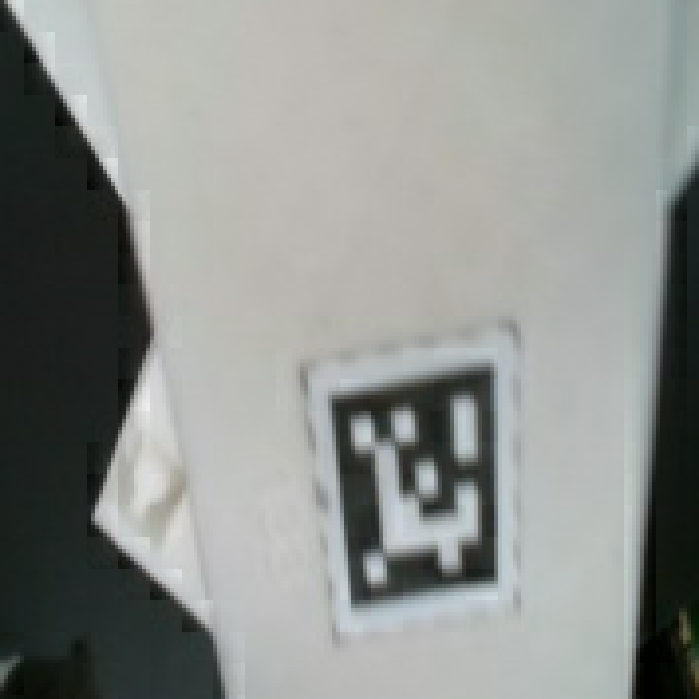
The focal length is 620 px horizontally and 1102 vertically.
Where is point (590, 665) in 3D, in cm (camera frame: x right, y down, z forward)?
(3.4, 2.5, 8.6)

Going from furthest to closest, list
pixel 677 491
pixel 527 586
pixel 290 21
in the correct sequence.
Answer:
pixel 677 491
pixel 527 586
pixel 290 21

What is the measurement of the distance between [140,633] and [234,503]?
25.5 cm

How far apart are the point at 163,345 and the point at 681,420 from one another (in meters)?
0.265

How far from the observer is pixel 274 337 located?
0.231ft

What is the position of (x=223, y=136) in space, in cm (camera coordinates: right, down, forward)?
(-1.3, -1.2, 6.4)

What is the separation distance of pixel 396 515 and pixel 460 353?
0.015 meters

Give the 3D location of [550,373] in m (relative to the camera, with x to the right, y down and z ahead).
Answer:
(0.024, 0.002, 0.073)

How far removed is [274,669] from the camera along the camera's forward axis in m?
0.086

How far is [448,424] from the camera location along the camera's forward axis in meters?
0.075

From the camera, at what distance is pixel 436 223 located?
67 millimetres

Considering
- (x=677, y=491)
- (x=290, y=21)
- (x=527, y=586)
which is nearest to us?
(x=290, y=21)

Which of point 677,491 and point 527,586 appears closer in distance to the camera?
point 527,586

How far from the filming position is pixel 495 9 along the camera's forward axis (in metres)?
0.061

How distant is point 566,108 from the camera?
0.064 m

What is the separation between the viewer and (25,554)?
29.3cm

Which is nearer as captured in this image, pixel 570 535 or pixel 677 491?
pixel 570 535

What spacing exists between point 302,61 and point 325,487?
30mm

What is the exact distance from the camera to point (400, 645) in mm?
85

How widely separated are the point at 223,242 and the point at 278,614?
3.1 cm

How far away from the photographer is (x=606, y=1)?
6.1 cm
